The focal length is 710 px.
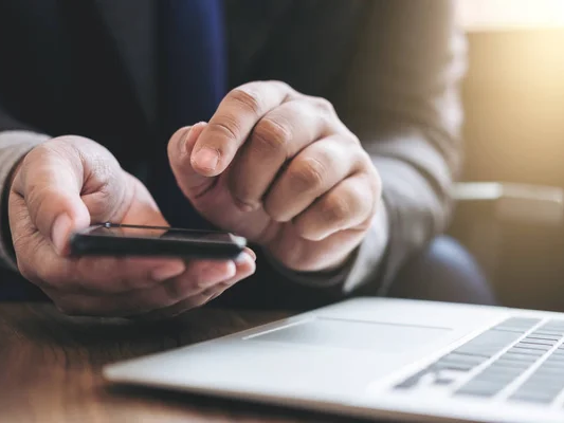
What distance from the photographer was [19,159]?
0.46m

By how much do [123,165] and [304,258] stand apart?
0.27 m

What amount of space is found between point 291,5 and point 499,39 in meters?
0.74

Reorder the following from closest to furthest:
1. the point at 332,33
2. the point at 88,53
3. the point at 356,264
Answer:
the point at 356,264 → the point at 88,53 → the point at 332,33

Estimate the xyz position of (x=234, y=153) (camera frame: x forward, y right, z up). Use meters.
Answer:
(0.39, -0.03, 0.03)

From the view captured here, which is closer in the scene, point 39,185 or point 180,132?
point 39,185

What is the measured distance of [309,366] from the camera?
11.4 inches

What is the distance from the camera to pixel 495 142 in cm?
140

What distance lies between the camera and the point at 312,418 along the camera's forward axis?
0.83 ft

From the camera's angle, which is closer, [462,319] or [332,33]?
[462,319]

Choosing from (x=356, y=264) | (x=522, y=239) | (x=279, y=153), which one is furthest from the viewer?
(x=522, y=239)

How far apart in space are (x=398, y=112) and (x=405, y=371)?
608mm

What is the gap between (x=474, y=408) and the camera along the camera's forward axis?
23cm

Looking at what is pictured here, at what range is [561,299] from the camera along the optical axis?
135 centimetres

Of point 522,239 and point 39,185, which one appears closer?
point 39,185

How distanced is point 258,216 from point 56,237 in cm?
20

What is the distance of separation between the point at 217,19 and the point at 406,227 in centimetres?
28

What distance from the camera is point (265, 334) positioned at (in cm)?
37

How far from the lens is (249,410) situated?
26cm

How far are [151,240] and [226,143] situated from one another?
11 centimetres

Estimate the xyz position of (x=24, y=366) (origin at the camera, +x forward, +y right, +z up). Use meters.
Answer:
(0.33, -0.12, -0.07)

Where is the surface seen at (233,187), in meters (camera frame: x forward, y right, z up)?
(0.44, -0.03, 0.01)

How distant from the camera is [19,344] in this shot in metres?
0.38
